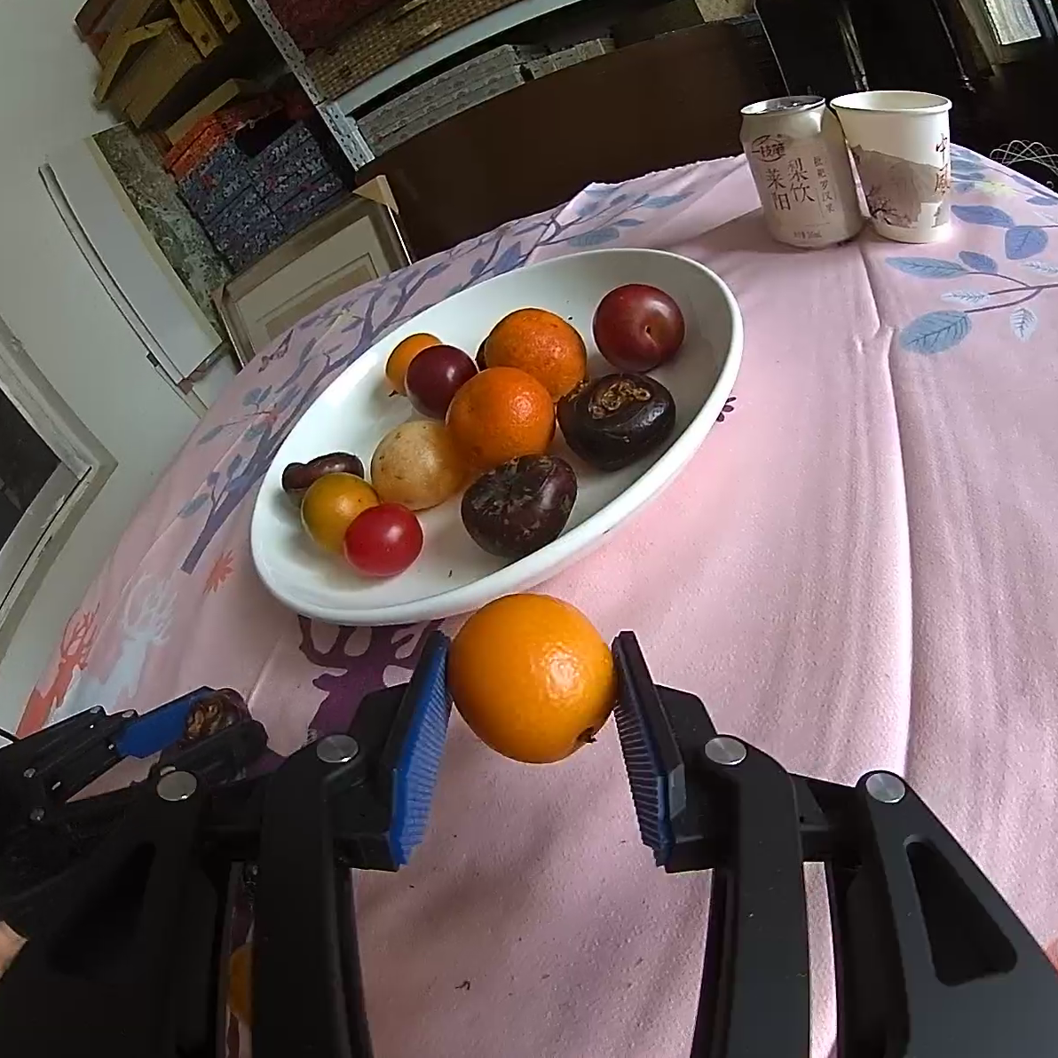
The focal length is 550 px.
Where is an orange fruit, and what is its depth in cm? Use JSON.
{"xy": [527, 667], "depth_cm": 10.2}
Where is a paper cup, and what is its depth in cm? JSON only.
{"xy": [896, 134], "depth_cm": 18.5}
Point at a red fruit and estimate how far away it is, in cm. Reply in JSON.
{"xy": [635, 322], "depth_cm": 22.2}
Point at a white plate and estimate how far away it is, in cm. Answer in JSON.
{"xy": [275, 531], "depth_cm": 25.1}
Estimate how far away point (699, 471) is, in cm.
19.8
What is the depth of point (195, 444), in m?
0.517
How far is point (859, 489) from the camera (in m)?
0.159
